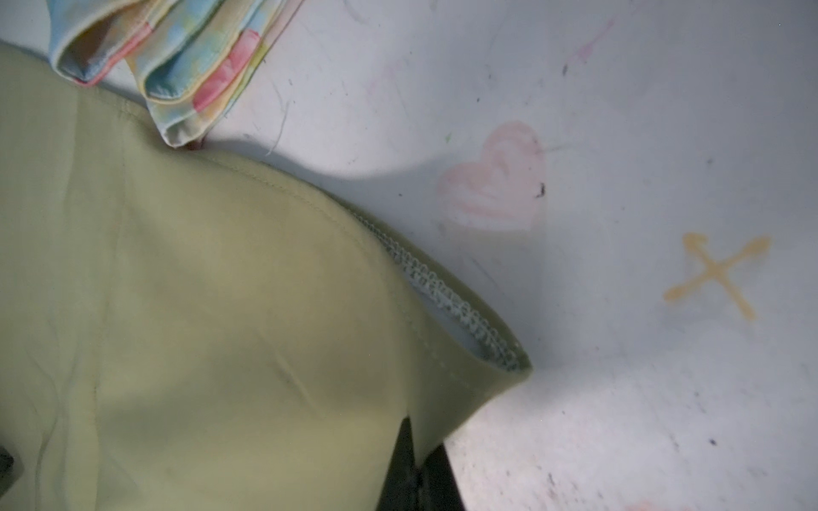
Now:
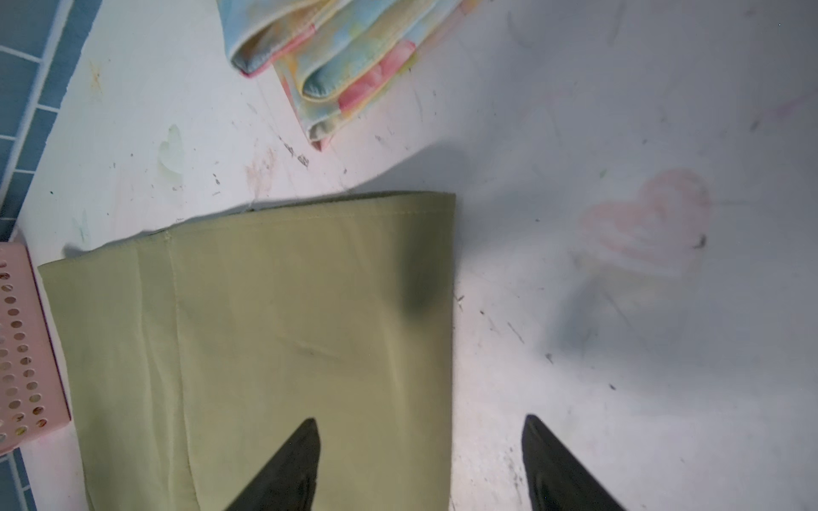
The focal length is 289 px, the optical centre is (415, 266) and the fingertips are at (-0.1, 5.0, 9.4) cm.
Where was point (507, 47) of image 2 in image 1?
[347, 26]
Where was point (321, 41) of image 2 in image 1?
[157, 39]
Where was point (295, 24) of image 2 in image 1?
[129, 23]
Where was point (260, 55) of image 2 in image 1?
[97, 61]
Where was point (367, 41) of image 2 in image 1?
[210, 35]
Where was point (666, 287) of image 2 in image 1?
[520, 241]
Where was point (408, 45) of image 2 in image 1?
[252, 35]
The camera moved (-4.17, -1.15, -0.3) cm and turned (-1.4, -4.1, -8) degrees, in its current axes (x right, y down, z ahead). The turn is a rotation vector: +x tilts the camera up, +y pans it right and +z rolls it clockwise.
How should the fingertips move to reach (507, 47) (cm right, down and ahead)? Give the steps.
Match in image 1: (347, 26)
Lens distortion: small
Without the rotation = (347, 26) rotated by (1.4, 4.1, 8) degrees = (402, 11)
Shift in x = 402 - 507 = -105 px
Pixels from centre = 402 - 415 = -13 px
Depth = (focal length × move right - pixels from centre × move ahead) / shift = (289 × (-4.17) - (-13) × (-0.3)) / (-105) = (-1205.13 - 3.9) / (-105) = -1209.03 / (-105) = 11.5 cm
Right of the camera ≈ 3.6 cm
Down from the camera ≈ -8.2 cm
From the fingertips = (right, down, depth) - fingertips = (3.6, -8.2, 11.5) - (-0.1, 5.0, 9.4) = (3.7, -13.2, 2.1) cm
Is that point where the fingertips would close? no
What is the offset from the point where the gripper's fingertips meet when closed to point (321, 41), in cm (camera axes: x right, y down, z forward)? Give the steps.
Match in image 1: (157, 39)
Lens distortion: small
Without the rotation = (157, 39) rotated by (1.4, 4.1, 8) degrees = (220, 9)
Shift in x = 220 - 321 = -101 px
Pixels from centre = 220 - 415 = -195 px
Depth = (focal length × move right - pixels from centre × move ahead) / shift = (289 × (-4.17) - (-195) × (-0.3)) / (-101) = (-1205.13 - 58.5) / (-101) = -1263.63 / (-101) = 12.5 cm
Right of the camera ≈ -4.2 cm
Down from the camera ≈ -9.1 cm
From the fingertips = (right, down, depth) - fingertips = (-4.2, -9.1, 12.5) - (-0.1, 5.0, 9.4) = (-4.1, -14.1, 3.1) cm
Is that point where the fingertips would close? no
